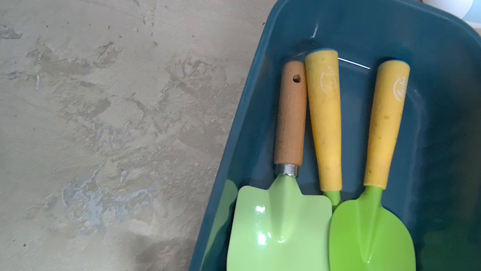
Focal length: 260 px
A person stands in front of the camera, facing it. Which of their hands, left or right, is farther from the yellow handle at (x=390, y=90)? Right.
To slide the yellow handle away from the centre of the photo, which side of it should you push on, right or left? Left.
